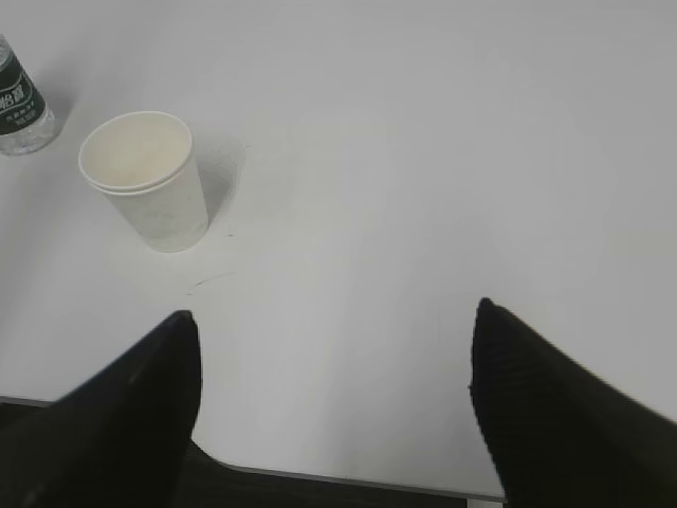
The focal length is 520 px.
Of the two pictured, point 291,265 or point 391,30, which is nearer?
point 291,265

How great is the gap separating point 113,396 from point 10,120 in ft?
1.391

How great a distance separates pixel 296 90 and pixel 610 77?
305 mm

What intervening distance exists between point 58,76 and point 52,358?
310 mm

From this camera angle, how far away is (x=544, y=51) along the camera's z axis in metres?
0.535

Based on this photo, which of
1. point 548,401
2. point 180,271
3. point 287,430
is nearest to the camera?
point 548,401

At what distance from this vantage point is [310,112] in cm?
49.1

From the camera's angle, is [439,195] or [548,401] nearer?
[548,401]

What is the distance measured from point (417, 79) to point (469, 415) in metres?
0.326

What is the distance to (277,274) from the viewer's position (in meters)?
0.389

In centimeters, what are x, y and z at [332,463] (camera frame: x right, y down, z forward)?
(-0.5, 13.7, 31.3)

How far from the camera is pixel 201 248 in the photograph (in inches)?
15.96

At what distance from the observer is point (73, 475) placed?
67 millimetres

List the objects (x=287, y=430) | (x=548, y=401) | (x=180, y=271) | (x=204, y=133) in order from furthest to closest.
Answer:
(x=204, y=133), (x=180, y=271), (x=287, y=430), (x=548, y=401)

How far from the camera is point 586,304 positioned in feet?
1.210

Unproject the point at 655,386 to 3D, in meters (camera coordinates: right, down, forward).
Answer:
(0.201, 0.097, 0.334)

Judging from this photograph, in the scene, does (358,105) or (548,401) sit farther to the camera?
(358,105)

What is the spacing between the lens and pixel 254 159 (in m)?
0.458

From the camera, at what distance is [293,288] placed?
0.383 meters

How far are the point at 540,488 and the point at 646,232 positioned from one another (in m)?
0.376

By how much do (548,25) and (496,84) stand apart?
11.6 centimetres

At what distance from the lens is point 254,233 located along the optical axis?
0.412 meters

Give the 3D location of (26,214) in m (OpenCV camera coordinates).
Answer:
(-0.256, -0.017, 0.426)
